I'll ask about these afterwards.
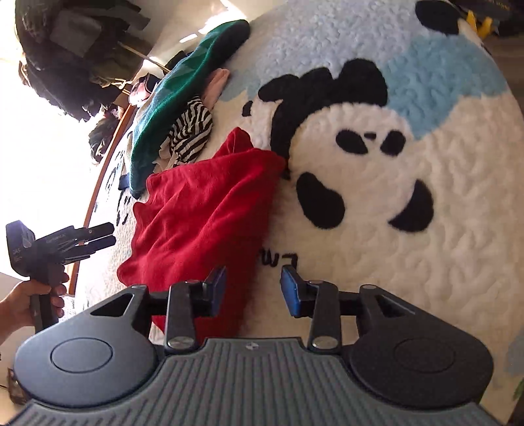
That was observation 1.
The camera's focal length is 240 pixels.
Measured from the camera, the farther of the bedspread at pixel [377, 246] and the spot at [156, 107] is the spot at [156, 107].
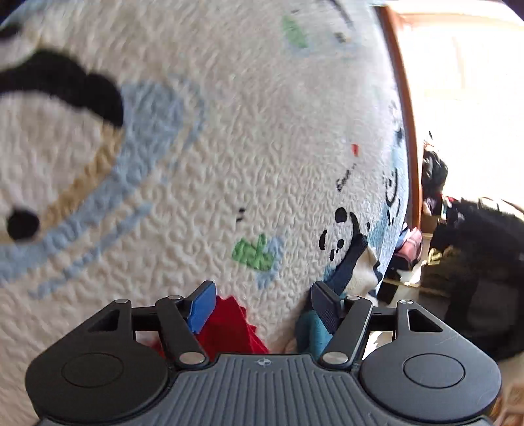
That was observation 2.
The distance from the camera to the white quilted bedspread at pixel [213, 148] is 23.1 cm.
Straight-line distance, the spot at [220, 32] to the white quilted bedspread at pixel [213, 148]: 14.0 cm.
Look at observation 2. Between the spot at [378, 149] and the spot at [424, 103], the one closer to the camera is the spot at [378, 149].
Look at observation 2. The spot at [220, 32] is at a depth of 20.3 cm.
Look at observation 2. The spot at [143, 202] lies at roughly 18.7 cm from the camera.
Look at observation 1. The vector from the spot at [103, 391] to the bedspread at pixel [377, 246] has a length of 14.1 cm.
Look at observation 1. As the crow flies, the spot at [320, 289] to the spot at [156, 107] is 40.4 cm.
